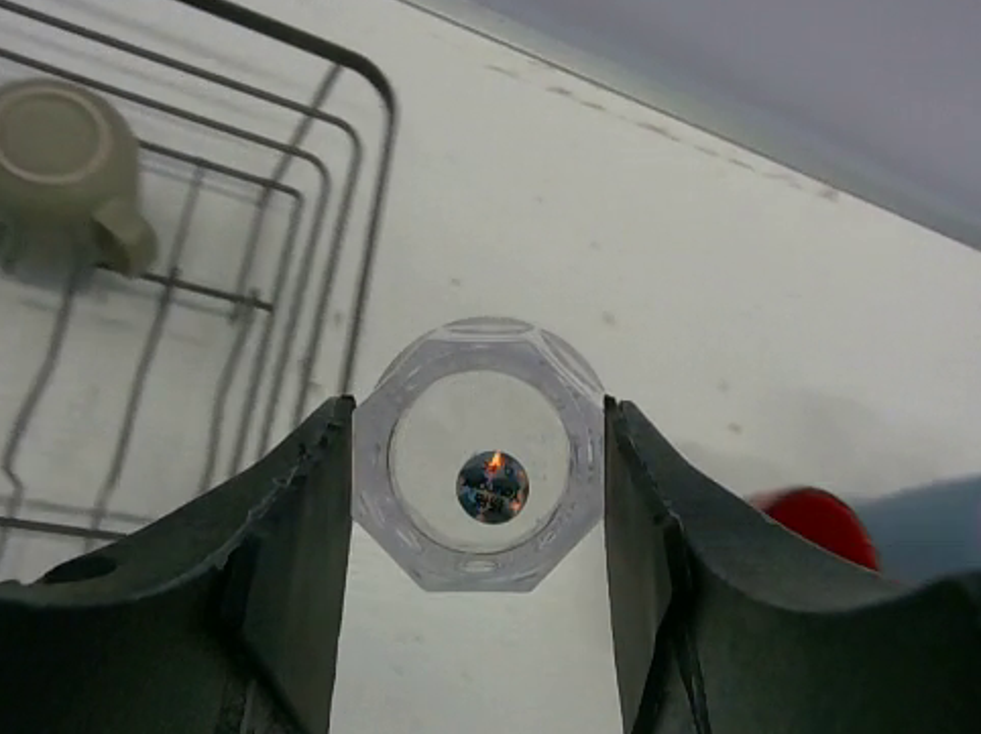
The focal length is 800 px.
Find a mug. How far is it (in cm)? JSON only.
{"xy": [45, 147], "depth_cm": 28.6}
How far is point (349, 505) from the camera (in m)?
0.142
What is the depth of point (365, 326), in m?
0.404
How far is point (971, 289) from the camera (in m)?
0.646
